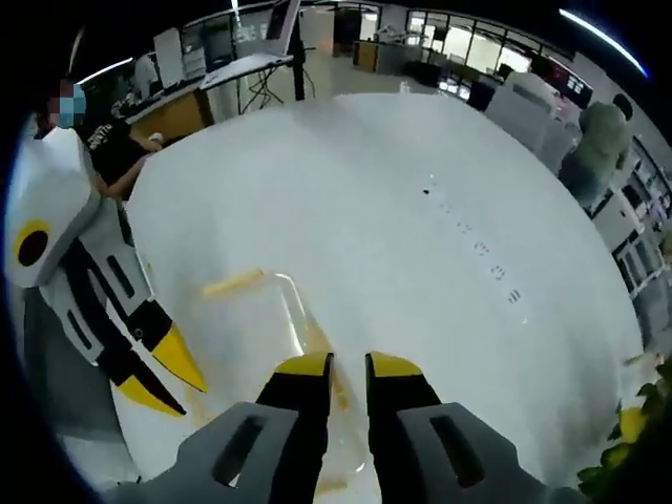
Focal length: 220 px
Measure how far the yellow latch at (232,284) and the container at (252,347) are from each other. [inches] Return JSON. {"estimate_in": 3.2}
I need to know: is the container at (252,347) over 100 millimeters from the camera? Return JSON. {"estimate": true}
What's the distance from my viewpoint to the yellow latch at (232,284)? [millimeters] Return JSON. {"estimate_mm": 239}
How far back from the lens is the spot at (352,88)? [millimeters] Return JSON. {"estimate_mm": 2576}
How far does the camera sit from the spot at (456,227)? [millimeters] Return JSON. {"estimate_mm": 296}
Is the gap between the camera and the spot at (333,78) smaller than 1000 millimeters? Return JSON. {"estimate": false}
